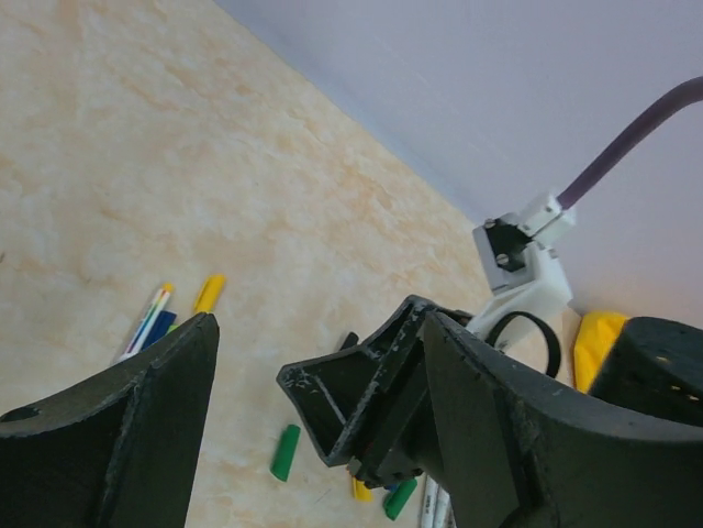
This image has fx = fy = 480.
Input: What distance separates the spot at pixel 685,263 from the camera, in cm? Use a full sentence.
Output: The spot at pixel 685,263 has a depth from the camera of 63.7 centimeters.
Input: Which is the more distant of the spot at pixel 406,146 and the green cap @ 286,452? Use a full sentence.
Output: From the camera's viewpoint, the farther of the spot at pixel 406,146 and the green cap @ 286,452 is the spot at pixel 406,146.
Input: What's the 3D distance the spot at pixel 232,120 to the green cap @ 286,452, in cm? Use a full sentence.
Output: The spot at pixel 232,120 and the green cap @ 286,452 sit about 32.4 centimeters from each other.
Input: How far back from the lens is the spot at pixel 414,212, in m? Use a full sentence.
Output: From where the picture was taken, the spot at pixel 414,212 is about 0.601 meters away.
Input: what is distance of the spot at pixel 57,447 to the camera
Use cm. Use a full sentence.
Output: The spot at pixel 57,447 appears at a camera distance of 5.8 centimeters.
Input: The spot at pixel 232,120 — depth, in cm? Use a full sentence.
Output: The spot at pixel 232,120 lies at roughly 48.1 centimeters from the camera.
